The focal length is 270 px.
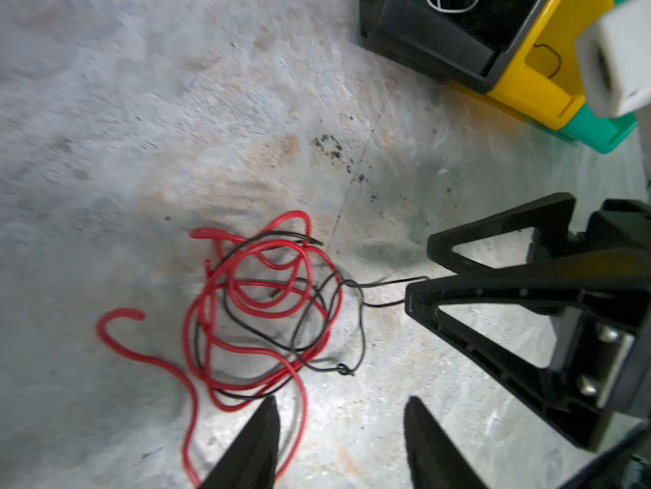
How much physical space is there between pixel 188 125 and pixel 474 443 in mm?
291

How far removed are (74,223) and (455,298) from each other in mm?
166

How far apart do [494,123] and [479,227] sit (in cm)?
17.9

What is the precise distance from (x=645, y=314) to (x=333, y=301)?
0.438 feet

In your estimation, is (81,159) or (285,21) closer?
(81,159)

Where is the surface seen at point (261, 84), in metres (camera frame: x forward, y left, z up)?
(0.170, 0.037, 0.089)

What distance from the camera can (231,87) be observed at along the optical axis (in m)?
0.162

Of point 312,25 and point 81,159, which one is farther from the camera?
point 312,25

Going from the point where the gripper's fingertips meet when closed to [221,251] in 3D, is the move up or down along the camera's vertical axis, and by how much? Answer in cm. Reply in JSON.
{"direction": "up", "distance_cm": 4.9}

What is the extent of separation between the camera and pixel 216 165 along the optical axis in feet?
0.502

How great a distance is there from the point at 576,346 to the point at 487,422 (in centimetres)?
17.9

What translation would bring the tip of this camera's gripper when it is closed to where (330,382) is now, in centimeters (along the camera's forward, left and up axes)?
(7.4, 0.1, -2.6)

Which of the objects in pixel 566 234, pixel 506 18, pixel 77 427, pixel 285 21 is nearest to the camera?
pixel 77 427

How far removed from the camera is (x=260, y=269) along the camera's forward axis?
0.157 metres

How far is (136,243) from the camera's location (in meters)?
0.134

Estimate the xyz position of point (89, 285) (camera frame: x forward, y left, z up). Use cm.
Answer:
(12.5, 10.2, -1.6)

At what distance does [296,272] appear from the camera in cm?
16.3

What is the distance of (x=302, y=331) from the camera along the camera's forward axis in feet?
0.534

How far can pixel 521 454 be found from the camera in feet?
0.777

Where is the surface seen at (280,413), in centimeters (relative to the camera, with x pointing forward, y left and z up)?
(15.2, 2.4, -8.7)

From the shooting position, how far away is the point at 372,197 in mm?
196

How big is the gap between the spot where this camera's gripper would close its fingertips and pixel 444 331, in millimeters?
58

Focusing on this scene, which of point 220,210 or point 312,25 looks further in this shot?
point 312,25

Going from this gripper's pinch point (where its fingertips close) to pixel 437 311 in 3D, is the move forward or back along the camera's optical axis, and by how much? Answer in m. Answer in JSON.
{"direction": "forward", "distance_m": 0.027}

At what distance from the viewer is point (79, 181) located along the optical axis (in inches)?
5.02

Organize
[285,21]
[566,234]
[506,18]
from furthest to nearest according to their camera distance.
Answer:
[506,18]
[285,21]
[566,234]

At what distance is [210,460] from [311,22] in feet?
0.820
